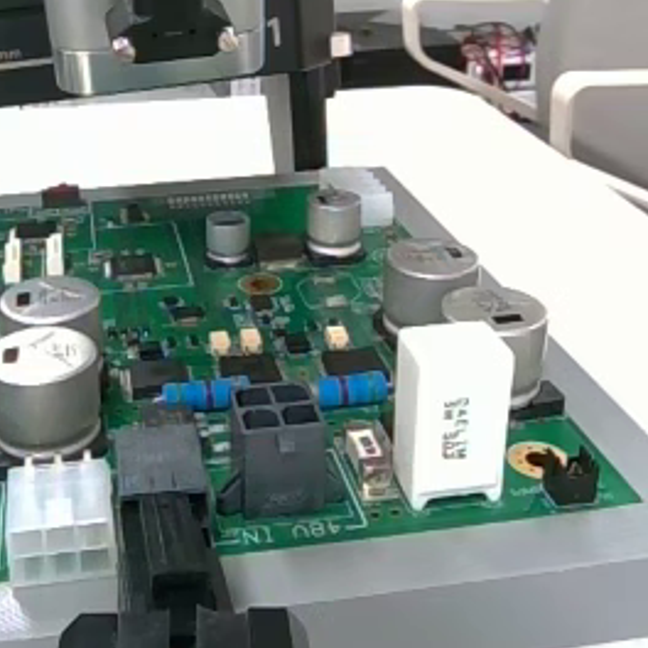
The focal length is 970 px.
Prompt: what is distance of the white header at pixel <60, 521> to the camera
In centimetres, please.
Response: 13.7

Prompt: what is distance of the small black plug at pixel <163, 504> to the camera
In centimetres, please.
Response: 13.3

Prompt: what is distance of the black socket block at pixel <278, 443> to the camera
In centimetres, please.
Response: 14.8

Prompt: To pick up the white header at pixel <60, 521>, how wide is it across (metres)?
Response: 0.015

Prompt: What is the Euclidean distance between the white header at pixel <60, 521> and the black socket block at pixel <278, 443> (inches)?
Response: 1.4

